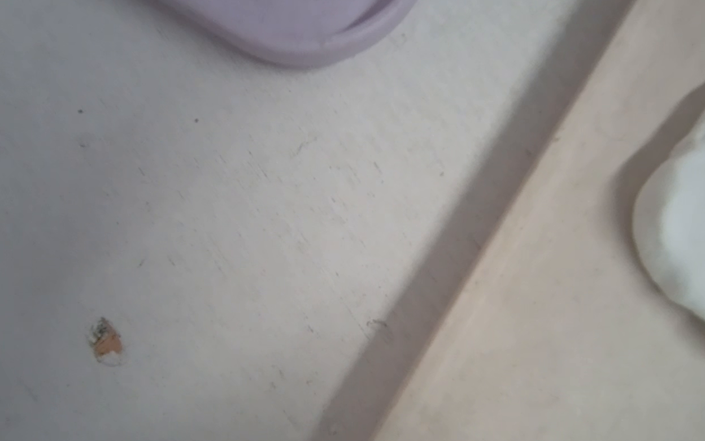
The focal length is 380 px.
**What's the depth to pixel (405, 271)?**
4.2 in

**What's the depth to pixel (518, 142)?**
4.3 in

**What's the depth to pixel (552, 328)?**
4.2 in

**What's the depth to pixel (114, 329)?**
3.9 in

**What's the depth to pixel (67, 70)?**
4.2 in

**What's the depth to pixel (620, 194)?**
4.4 in

